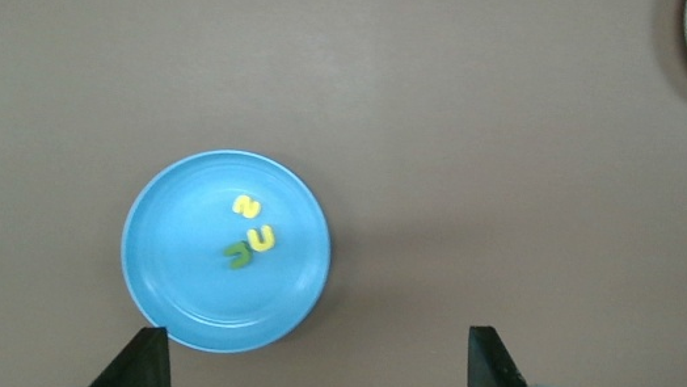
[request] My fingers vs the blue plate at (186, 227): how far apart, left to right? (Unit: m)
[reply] Around 0.156 meters left.
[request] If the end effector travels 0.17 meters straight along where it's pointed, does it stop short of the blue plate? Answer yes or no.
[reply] Yes.
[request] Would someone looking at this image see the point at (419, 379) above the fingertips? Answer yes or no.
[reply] No.
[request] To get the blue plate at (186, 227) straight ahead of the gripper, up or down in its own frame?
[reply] Shift down.
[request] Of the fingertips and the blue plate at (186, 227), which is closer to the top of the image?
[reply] The blue plate at (186, 227) is nearer the top of the image than the fingertips.
